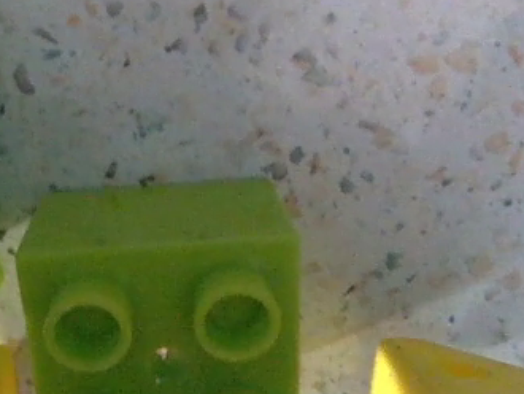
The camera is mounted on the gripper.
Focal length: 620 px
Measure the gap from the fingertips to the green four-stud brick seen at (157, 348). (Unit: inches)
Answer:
About 0.9 inches.
